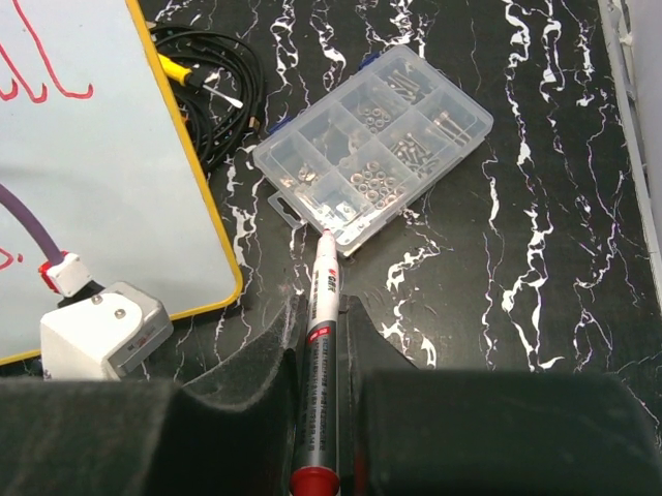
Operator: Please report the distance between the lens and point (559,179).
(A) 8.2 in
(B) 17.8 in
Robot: B
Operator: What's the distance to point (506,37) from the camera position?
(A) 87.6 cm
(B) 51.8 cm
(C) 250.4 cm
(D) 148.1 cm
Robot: B
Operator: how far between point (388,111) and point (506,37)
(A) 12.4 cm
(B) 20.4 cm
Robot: B
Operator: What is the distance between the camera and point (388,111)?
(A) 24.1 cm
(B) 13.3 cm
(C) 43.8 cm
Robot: C
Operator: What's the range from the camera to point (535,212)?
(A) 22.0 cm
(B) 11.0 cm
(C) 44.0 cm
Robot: C
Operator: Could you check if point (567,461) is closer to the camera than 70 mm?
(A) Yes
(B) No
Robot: A
